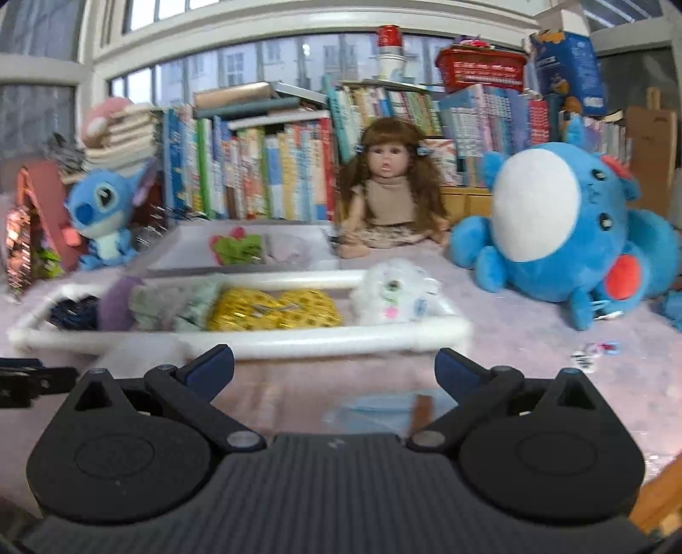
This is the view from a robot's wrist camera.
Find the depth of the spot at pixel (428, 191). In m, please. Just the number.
0.504
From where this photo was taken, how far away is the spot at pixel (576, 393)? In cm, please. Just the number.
6.7
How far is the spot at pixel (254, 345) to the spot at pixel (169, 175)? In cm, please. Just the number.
52.1
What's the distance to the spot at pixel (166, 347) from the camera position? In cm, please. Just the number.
17.4
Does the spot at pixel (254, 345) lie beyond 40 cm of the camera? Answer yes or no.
No.
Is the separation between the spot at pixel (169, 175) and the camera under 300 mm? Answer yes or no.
No.
